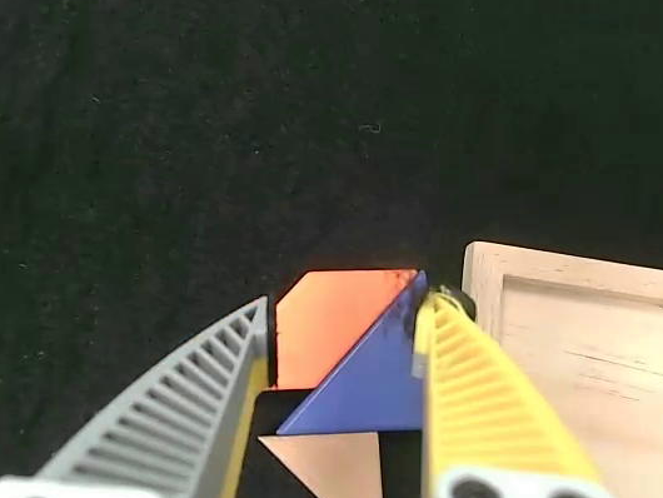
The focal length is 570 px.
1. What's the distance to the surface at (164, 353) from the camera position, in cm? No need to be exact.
~17 centimetres.
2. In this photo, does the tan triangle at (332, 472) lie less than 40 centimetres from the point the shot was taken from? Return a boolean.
True
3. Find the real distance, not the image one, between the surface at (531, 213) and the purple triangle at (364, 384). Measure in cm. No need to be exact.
~8 centimetres.
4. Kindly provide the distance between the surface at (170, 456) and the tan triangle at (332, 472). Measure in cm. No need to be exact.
~8 centimetres.
